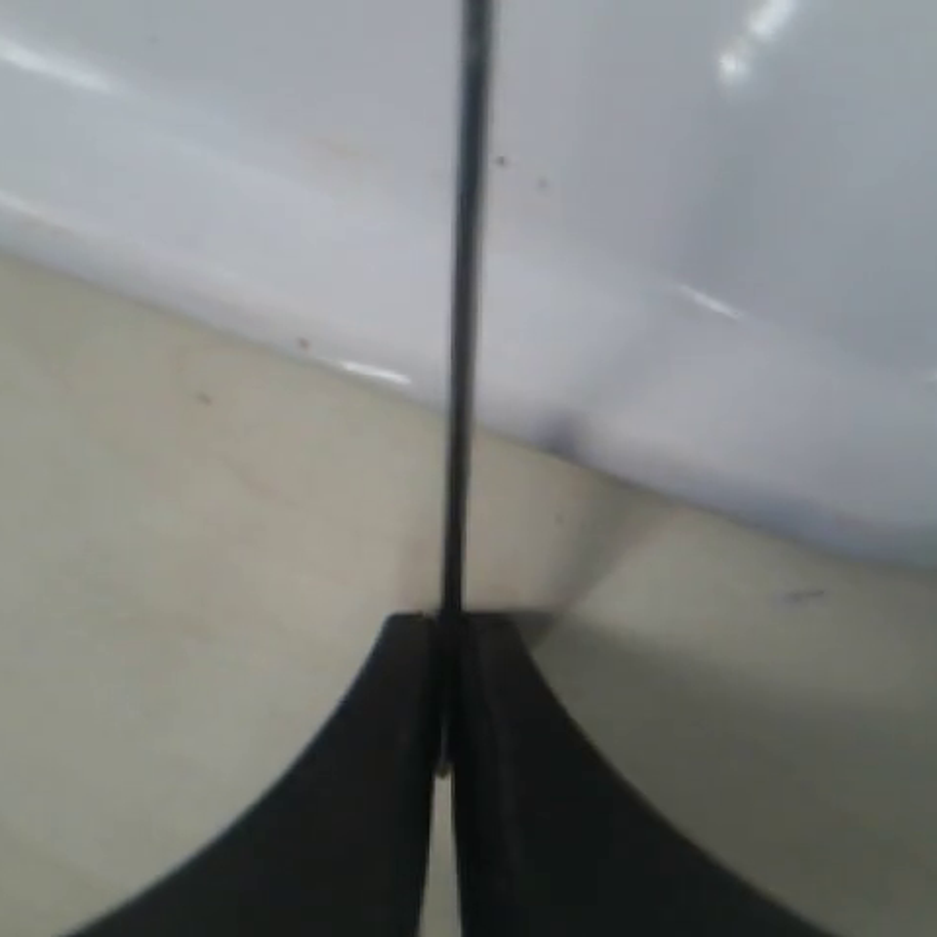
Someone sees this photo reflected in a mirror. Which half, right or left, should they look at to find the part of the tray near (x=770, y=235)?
left
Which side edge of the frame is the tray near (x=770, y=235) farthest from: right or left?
left
